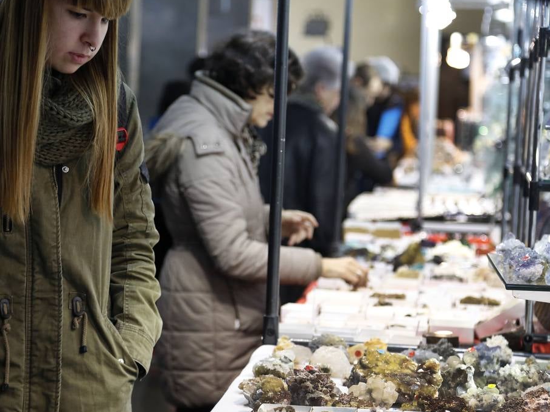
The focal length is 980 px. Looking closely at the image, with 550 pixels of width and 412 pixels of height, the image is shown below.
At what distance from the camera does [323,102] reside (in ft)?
17.1

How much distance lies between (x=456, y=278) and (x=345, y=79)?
1.24 meters

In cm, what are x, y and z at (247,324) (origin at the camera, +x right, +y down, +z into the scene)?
(-9, 39, 323)

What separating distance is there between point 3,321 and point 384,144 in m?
7.97

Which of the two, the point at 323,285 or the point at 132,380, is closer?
the point at 132,380

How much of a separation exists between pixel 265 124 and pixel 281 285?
111 cm

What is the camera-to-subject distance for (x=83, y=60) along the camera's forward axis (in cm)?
181

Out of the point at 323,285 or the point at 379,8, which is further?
the point at 379,8

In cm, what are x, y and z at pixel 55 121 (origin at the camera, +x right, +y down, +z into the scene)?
(-41, -16, 180)

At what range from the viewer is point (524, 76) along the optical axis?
3.45 meters

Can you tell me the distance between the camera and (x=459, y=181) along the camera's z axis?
8204mm

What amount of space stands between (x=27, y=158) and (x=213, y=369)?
159 cm

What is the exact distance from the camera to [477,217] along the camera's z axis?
5.69 m

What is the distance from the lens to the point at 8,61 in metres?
1.74

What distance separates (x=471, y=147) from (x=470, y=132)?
22cm

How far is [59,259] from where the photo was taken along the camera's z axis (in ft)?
5.78

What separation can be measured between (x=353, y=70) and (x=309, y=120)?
559cm

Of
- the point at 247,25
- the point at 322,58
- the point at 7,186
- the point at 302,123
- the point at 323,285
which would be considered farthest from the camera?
the point at 247,25

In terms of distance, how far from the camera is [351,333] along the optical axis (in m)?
2.68

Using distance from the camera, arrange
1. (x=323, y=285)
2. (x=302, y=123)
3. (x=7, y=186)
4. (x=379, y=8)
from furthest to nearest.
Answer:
(x=379, y=8), (x=302, y=123), (x=323, y=285), (x=7, y=186)

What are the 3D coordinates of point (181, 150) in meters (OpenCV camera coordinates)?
(-0.30, -0.18, 3.11)

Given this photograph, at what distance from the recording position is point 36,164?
1788 mm

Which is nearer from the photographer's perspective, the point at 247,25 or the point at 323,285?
the point at 323,285
